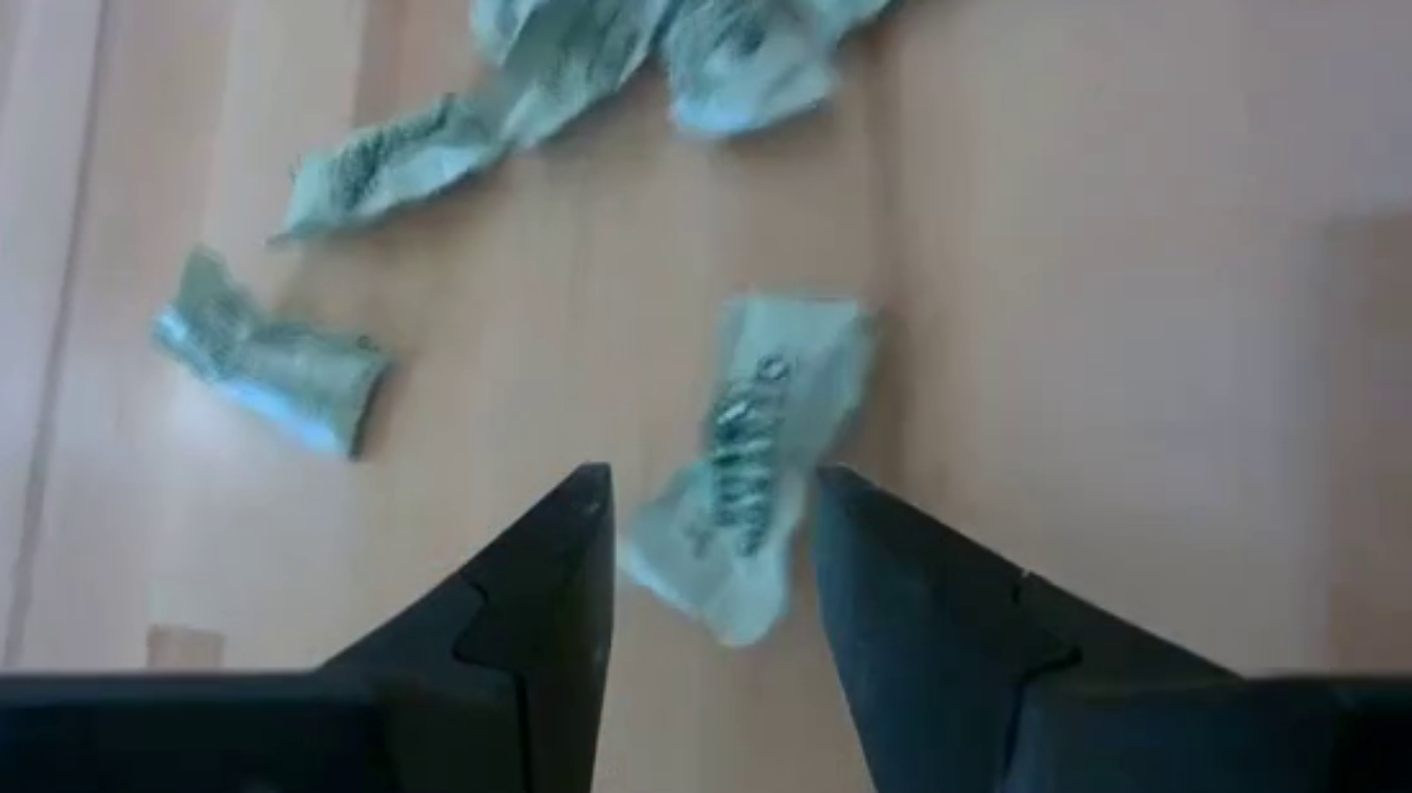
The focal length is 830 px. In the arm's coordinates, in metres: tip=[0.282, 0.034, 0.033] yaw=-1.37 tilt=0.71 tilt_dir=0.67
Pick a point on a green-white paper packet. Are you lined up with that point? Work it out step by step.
Green-white paper packet: pixel (743, 52)
Going straight down, the gripper lands at: (764, 516)
Error right in the image ≈ 0.002 m
Error up in the image ≈ 0.080 m
Image right, in the arm's axes = (cos(yaw), sin(yaw)) = (cos(-1.37), sin(-1.37)) = (0.199, -0.980)
Image up, in the arm's axes = (-sin(yaw), cos(yaw)) = (0.980, 0.199)
Move = error right · image right + error up · image up = 0.002 · (0.199, -0.980) + 0.080 · (0.980, 0.199) = (0.079, 0.014) m
Goal = tip + move = (0.282, 0.034) + (0.079, 0.014) = (0.361, 0.048) m
Distance to move = √(0.079² + 0.014²) = 0.080 m
Lined up (within 0.02 m)? 0.080 ≥ 0.02, so no
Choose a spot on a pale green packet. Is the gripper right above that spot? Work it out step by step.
Pale green packet: pixel (299, 370)
Going straight down, the gripper lands at: (764, 516)
Error right in the image ≈ -0.096 m
Error up in the image ≈ 0.033 m
Image right, in the arm's axes = (cos(yaw), sin(yaw)) = (cos(-1.37), sin(-1.37)) = (0.199, -0.980)
Image up, in the arm's axes = (-sin(yaw), cos(yaw)) = (0.980, 0.199)
Move = error right · image right + error up · image up = -0.096 · (0.199, -0.980) + 0.033 · (0.980, 0.199) = (0.013, 0.101) m
Goal = tip + move = (0.282, 0.034) + (0.013, 0.101) = (0.295, 0.135) m
Distance to move = √(0.013² + 0.101²) = 0.102 m
Lined up (within 0.02 m)? 0.102 ≥ 0.02, so no
